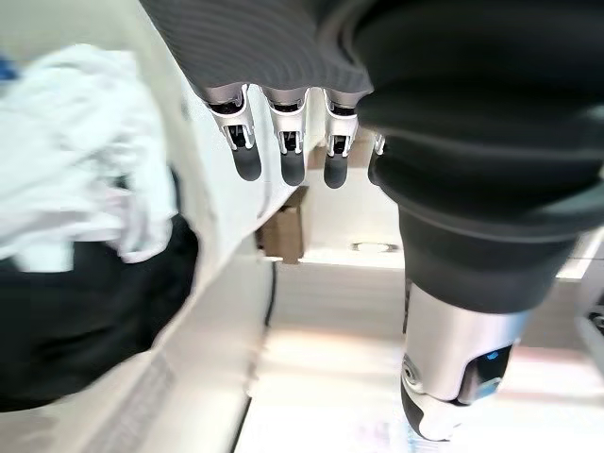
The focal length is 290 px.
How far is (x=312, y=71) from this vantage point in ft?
0.24

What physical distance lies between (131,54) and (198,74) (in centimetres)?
38.5

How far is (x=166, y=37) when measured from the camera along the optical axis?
0.236 feet

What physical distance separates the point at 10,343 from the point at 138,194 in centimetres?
16.5

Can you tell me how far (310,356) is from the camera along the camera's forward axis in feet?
8.14

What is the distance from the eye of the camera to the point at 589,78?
0.132 feet

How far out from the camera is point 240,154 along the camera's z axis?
0.517 feet

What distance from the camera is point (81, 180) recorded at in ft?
0.83

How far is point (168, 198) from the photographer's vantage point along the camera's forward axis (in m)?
0.39

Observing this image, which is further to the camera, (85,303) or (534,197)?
(85,303)

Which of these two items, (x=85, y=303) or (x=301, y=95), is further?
(x=85, y=303)

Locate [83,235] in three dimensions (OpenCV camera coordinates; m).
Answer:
(-0.207, -0.006, 0.272)

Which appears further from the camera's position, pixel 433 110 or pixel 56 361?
pixel 56 361

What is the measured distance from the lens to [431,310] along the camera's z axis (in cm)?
6.2

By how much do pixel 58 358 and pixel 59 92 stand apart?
24.3 cm

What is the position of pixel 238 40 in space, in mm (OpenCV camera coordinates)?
(-16, -46, 67)

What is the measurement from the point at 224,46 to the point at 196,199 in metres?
0.49
